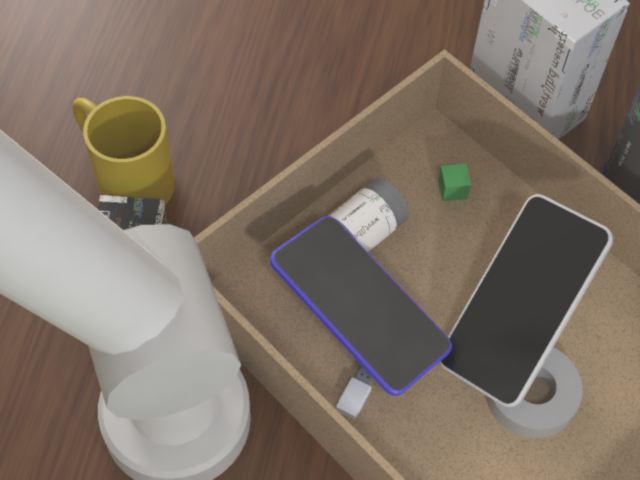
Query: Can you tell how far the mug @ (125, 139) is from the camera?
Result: roughly 94.5cm
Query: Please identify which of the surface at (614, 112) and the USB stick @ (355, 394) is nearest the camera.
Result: the USB stick @ (355, 394)
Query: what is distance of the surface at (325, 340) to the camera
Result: roughly 88.1cm
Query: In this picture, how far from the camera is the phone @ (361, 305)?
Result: roughly 84.3cm
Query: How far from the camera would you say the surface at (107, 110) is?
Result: roughly 90.3cm
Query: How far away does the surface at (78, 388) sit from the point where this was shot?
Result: roughly 85.8cm
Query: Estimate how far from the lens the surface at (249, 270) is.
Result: roughly 91.2cm
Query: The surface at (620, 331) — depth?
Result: roughly 89.1cm
